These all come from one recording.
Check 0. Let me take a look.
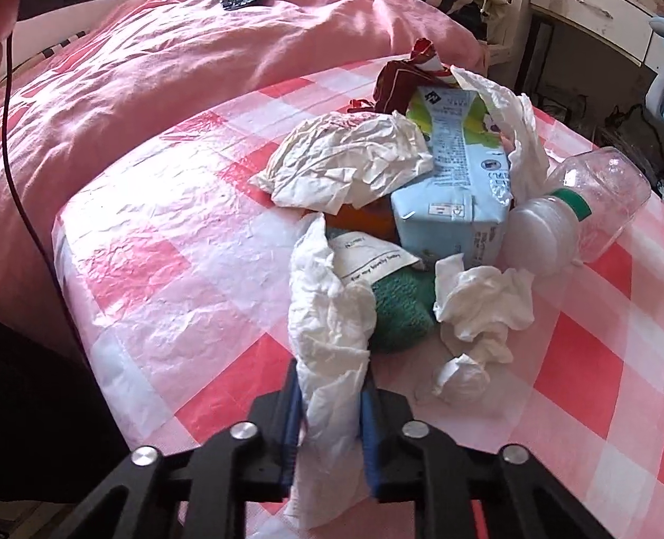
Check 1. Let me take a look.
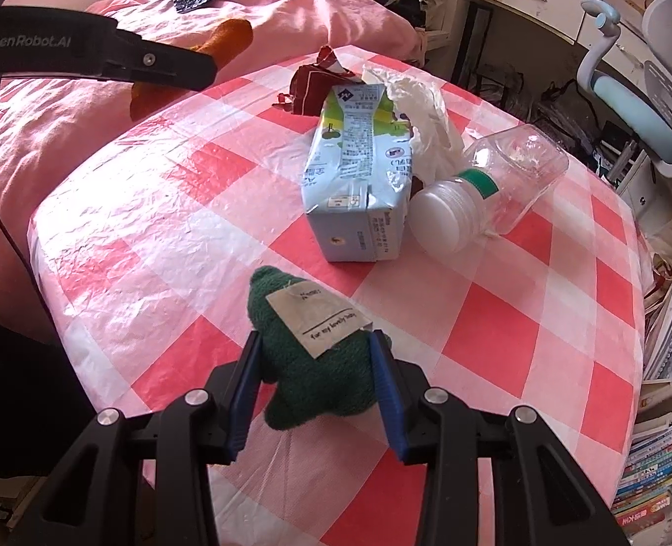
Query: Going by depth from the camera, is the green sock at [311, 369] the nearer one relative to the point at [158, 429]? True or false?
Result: false
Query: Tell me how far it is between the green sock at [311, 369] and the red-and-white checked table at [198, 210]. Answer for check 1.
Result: about 13.5 centimetres
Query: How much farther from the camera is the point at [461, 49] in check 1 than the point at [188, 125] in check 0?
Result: 64.6 centimetres
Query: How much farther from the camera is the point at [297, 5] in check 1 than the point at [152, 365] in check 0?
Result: 27.0 centimetres
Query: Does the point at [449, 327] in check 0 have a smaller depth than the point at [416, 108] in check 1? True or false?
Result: true
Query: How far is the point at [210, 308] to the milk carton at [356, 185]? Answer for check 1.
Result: about 9.5 centimetres
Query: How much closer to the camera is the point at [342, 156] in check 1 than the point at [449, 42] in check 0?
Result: 28.0 centimetres
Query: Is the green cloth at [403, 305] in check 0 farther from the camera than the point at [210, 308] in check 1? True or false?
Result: false
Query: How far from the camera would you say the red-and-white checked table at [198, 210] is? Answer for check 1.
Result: about 18.0 centimetres
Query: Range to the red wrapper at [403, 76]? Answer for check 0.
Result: about 17.8 centimetres
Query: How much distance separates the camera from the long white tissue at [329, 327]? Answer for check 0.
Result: about 10.1 centimetres
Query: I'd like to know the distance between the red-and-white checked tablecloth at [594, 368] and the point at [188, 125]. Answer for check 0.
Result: about 33.9 centimetres
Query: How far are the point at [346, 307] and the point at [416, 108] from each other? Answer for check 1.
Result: about 11.8 centimetres
